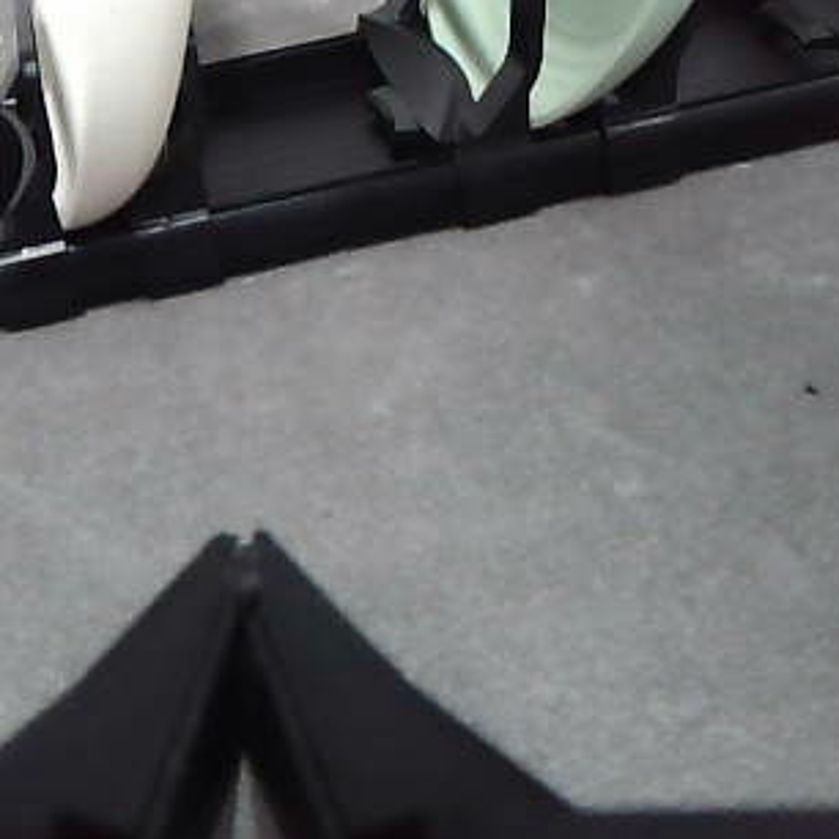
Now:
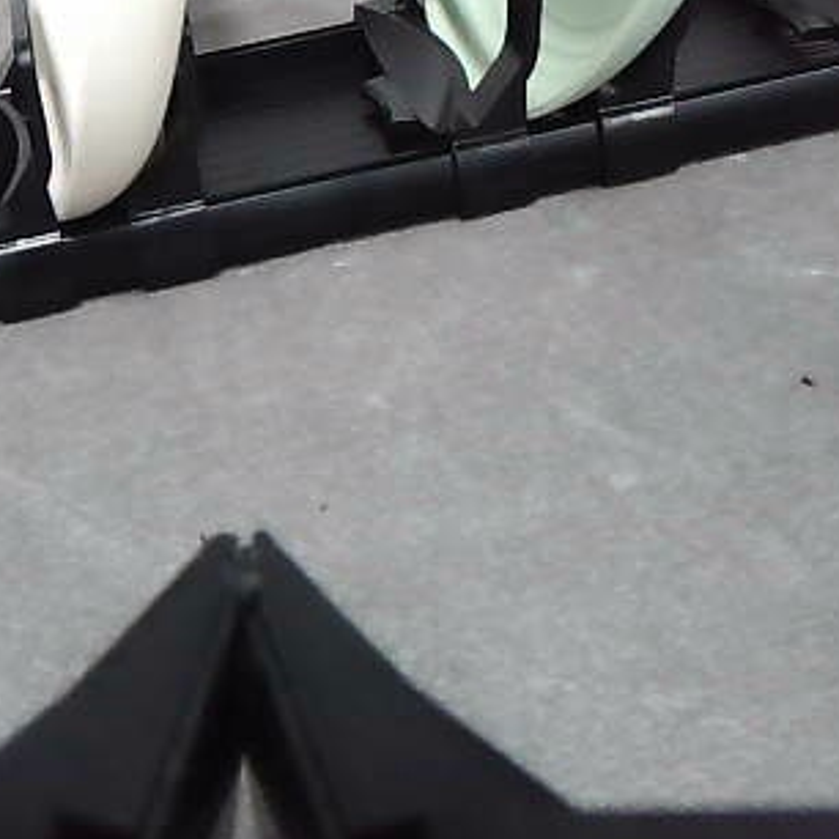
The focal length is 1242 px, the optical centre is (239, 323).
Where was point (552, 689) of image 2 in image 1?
[556, 696]
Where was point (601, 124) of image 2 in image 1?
[604, 134]
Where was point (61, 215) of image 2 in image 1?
[66, 224]
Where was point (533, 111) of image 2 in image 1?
[536, 121]
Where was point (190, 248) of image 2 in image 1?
[193, 256]
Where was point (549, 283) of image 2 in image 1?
[553, 292]
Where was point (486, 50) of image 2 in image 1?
[490, 60]
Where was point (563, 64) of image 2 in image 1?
[566, 74]
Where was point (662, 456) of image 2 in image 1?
[665, 464]
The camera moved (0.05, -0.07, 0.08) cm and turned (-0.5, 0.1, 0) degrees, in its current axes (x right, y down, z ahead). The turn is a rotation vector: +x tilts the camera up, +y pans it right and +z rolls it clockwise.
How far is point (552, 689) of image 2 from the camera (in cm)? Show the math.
Match in image 1: (556, 696)
Lens distortion: small
Corrected for the turn = (556, 696) rotated by (0.5, -0.1, 0) degrees = (553, 684)
Disparity in y = 684 - 689 = -5 px, too small to triangulate
Estimated depth ≈ 23.8 cm
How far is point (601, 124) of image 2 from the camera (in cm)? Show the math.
Match in image 1: (604, 134)
Lens distortion: small
Corrected for the turn = (604, 134) rotated by (0.5, -0.1, 0) degrees = (602, 123)
Disparity in x = 602 - 601 = 1 px, too small to triangulate
Estimated depth ≈ 36.4 cm
